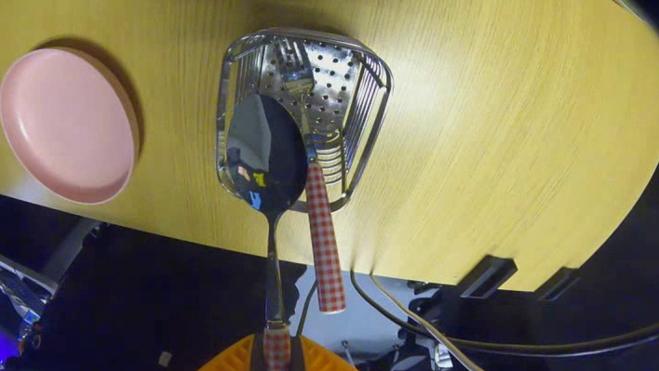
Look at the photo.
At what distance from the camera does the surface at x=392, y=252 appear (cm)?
32.7 cm
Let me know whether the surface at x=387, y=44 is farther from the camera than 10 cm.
Yes
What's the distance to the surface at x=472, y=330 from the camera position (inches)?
24.3 in
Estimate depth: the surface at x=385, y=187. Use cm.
27.0 cm
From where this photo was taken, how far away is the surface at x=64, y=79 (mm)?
198 mm
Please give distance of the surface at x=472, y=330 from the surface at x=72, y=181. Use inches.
34.0 in
